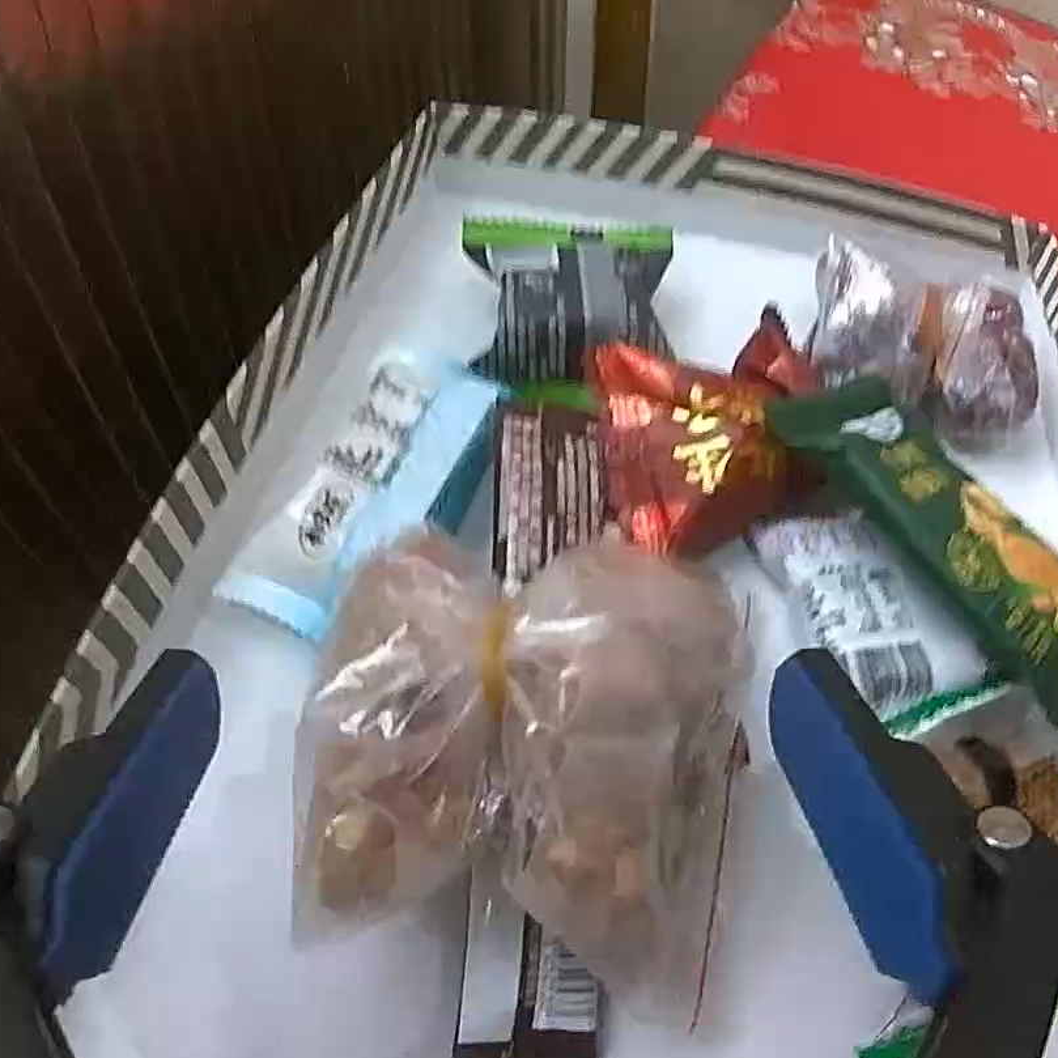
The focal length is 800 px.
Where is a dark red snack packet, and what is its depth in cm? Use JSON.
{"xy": [696, 463], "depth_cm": 17.2}
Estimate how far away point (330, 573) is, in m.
0.164
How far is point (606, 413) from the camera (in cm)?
18.3
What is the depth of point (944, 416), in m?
0.195
